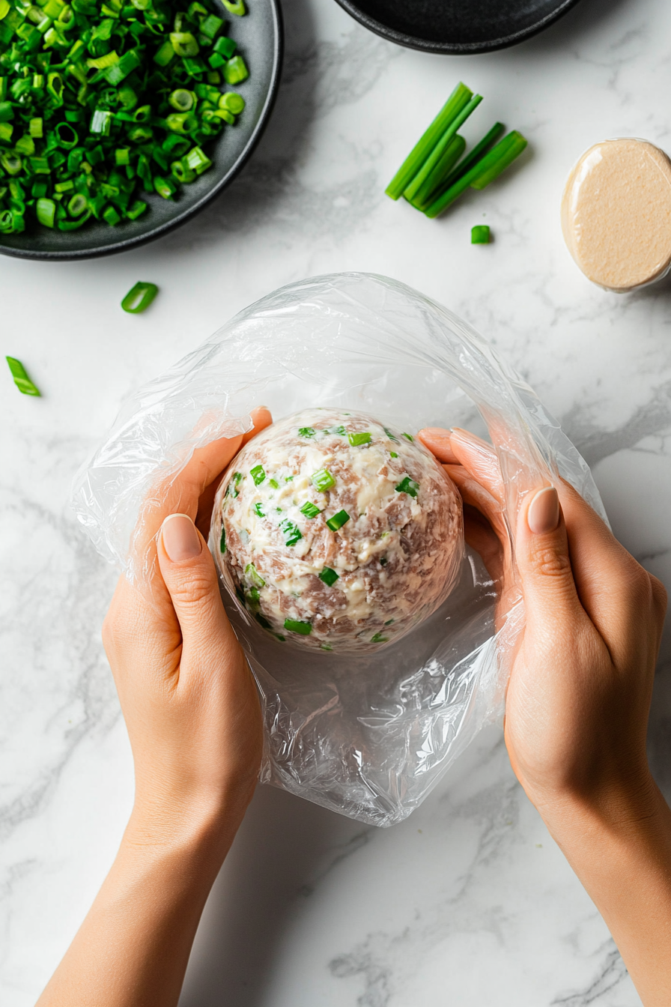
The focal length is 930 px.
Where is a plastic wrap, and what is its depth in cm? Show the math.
Pixel: (395, 382)
Edges: (295, 285), (407, 813)
Apparent size = √((407 - 295)² + (813 - 285)²) = 540 px
Real size ≈ 25.4 cm
Depth = focal length · real size / apparent size = 930 · 25.4 / 540 = 43.7 cm
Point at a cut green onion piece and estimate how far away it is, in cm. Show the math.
Pixel: (428, 140)
Edges: (389, 195), (466, 87)
Apparent size = √((466 - 389)² + (195 - 87)²) = 133 px
Real size ≈ 6.7 cm
Depth = focal length · real size / apparent size = 930 · 6.7 / 133 = 46.8 cm
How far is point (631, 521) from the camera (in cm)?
48.6
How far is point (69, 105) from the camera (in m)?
0.458
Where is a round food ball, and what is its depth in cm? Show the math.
Pixel: (337, 532)
Edges: (222, 483), (456, 578)
Apparent size = √((456 - 222)² + (578 - 483)²) = 253 px
Real size ≈ 10.4 cm
Depth = focal length · real size / apparent size = 930 · 10.4 / 253 = 38.2 cm
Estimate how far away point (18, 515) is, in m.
0.485
